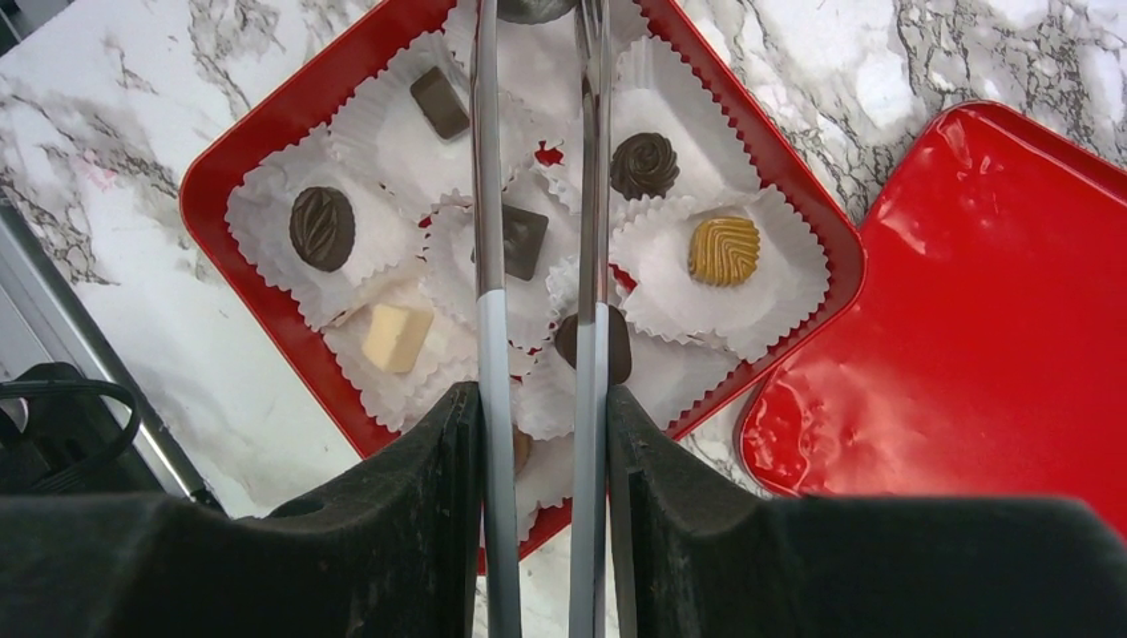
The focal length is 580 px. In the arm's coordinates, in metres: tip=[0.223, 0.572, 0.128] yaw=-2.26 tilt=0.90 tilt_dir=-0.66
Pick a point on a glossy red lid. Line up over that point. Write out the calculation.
Glossy red lid: at (952, 395)
Going straight down, the gripper lands at: (563, 375)
Offset right in the image ~ 0.165 m
Offset up in the image ~ -0.010 m
Image right, in the arm's axes = (cos(yaw), sin(yaw)) = (cos(-2.26), sin(-2.26)) = (-0.636, -0.772)
Image up, in the arm's axes = (-sin(yaw), cos(yaw)) = (0.772, -0.636)
Move = offset right * image right + offset up * image up = 0.165 * (-0.636, -0.772) + (-0.010) * (0.772, -0.636) = (-0.113, -0.121) m
Goal = tip + move = (0.223, 0.572) + (-0.113, -0.121) = (0.110, 0.451) m
Distance to move = sqrt((-0.113)**2 + (-0.121)**2) = 0.166 m
Already lined up (within 0.02 m)? 0.166 >= 0.02, so no
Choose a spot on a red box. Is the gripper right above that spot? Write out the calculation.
Red box: at (299, 106)
Going straight down, the gripper lands at: (563, 375)
Offset right in the image ~ -0.096 m
Offset up in the image ~ 0.102 m
Image right, in the arm's axes = (cos(yaw), sin(yaw)) = (cos(-2.26), sin(-2.26)) = (-0.636, -0.772)
Image up, in the arm's axes = (-sin(yaw), cos(yaw)) = (0.772, -0.636)
Move = offset right * image right + offset up * image up = -0.096 * (-0.636, -0.772) + 0.102 * (0.772, -0.636) = (0.140, 0.009) m
Goal = tip + move = (0.223, 0.572) + (0.140, 0.009) = (0.363, 0.581) m
Distance to move = sqrt(0.140**2 + 0.009**2) = 0.140 m
Lined up (within 0.02 m)? 0.140 >= 0.02, so no
